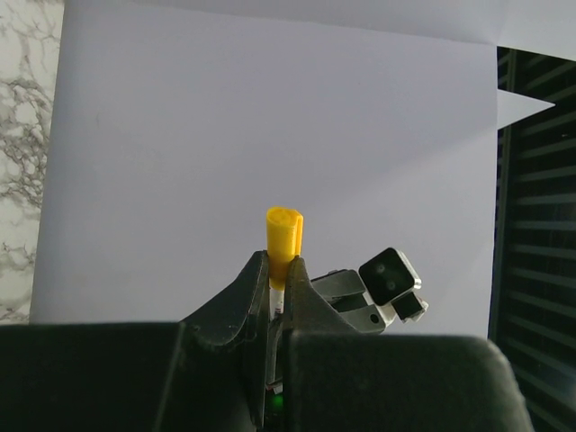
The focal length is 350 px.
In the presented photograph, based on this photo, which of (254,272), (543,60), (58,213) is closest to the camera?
(254,272)

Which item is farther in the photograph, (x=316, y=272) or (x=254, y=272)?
(x=316, y=272)

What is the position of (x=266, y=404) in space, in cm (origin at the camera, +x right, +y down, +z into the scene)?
(-0.4, 3.5, 6.6)

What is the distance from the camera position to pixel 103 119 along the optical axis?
0.74m

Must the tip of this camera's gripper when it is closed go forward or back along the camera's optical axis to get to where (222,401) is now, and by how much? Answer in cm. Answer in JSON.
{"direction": "back", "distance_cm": 9.4}

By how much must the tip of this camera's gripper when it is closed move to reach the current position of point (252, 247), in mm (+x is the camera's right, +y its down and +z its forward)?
(-73, 39, 592)

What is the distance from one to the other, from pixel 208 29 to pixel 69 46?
0.29 meters

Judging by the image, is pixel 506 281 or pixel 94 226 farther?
pixel 506 281

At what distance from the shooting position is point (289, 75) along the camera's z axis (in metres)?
0.76

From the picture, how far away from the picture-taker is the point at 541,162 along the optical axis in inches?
89.51

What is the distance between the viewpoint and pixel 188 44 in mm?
754

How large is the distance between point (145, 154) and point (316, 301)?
2.411 ft

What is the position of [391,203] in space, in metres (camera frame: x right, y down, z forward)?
(0.216, -0.035, 0.751)

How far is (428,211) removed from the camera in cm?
75.1

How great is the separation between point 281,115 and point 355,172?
0.655 feet

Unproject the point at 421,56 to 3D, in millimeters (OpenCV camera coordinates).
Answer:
(289, -362, 771)

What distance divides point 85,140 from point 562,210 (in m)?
2.52

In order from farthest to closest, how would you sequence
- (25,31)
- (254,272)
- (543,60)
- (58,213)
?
(543,60) > (58,213) > (25,31) > (254,272)

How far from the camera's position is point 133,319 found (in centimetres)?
72.7

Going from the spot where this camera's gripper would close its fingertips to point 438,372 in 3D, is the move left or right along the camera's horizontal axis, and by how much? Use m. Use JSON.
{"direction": "right", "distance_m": 0.020}

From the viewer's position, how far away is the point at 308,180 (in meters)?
0.75

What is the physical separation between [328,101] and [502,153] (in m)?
2.32

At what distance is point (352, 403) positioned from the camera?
0.03 m

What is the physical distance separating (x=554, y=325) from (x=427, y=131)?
2.07m

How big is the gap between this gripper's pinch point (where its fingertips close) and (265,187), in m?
0.61

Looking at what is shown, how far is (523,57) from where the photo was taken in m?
2.45

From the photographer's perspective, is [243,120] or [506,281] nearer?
[243,120]
